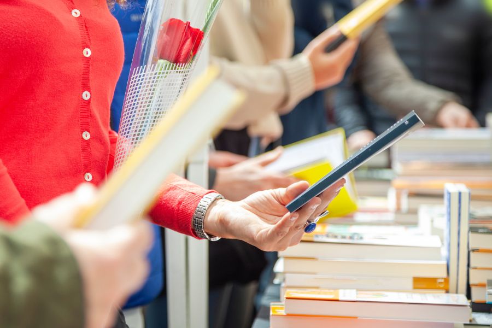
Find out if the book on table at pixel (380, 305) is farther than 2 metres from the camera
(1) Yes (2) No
(2) No
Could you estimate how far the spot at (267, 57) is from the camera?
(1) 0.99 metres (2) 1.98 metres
(2) 1.98 metres
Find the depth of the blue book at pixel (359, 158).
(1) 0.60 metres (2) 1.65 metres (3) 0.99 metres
(3) 0.99 metres
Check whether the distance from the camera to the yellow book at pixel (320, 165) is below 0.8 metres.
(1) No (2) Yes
(1) No
